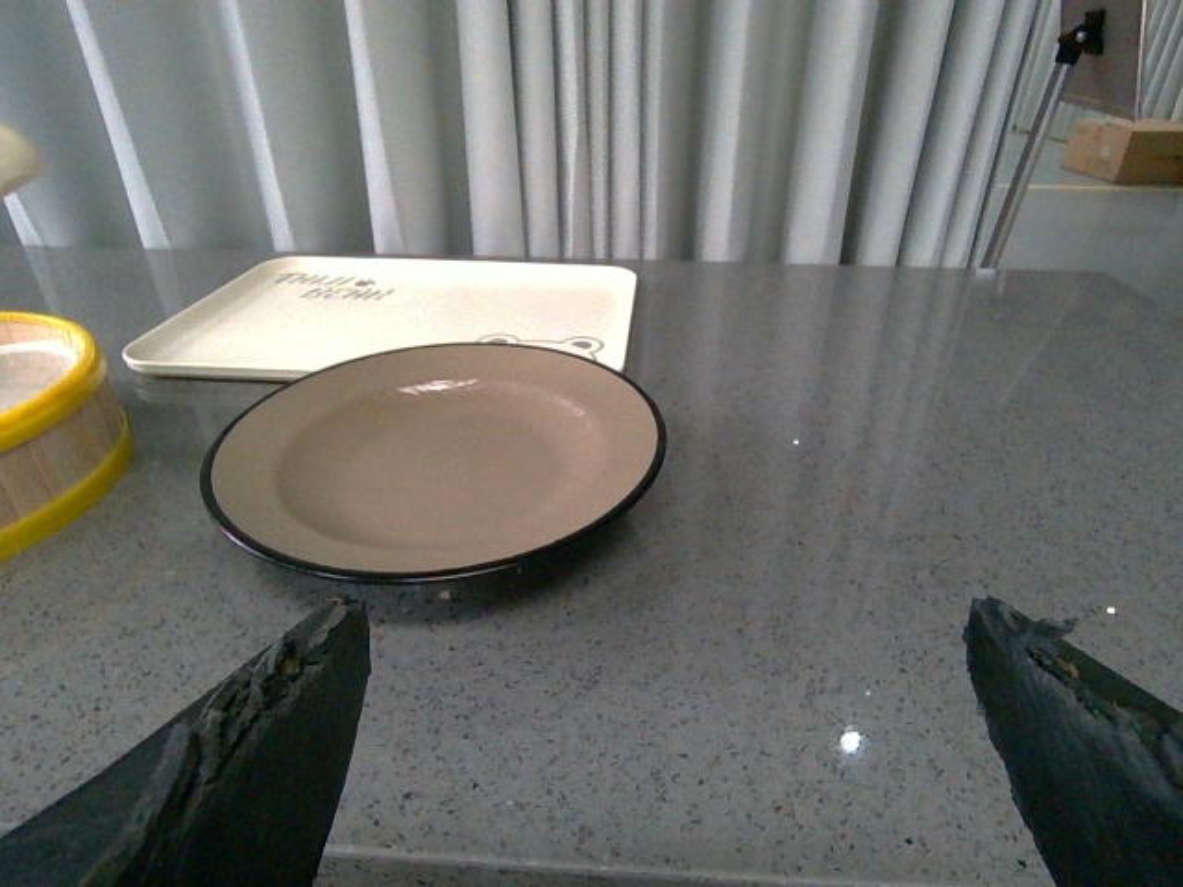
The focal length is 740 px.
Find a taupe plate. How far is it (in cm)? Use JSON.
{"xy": [440, 461], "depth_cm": 40.3}
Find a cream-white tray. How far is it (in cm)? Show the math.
Pixel: (298, 315)
Edge pixels: (170, 318), (629, 318)
Apparent span = 629 - 170 = 459 px
Real span: about 38.3 cm
Distance from the camera = focal length * real span / apparent span = 740 * 38.3 / 459 = 61.7 cm
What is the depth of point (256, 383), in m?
0.535
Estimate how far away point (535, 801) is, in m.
0.249
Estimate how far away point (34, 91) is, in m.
0.772
